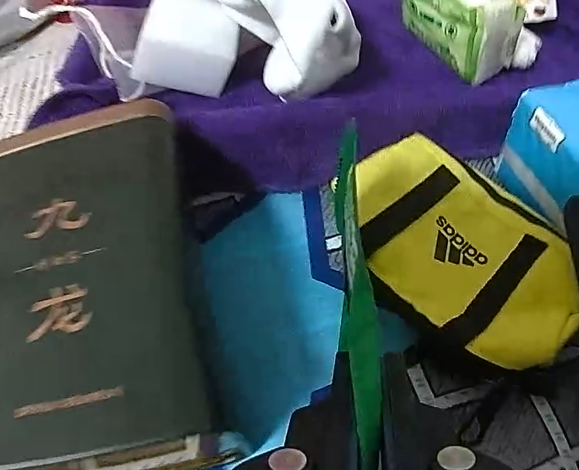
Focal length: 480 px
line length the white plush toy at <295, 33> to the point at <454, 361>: 6 inches
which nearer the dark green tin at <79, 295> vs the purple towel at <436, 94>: The dark green tin
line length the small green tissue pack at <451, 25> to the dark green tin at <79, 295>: 9 inches
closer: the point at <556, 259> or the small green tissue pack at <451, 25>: The point at <556, 259>
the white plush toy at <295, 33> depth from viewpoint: 7 inches
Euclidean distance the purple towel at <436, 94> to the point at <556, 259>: 4 inches
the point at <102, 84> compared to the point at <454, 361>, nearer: The point at <454, 361>
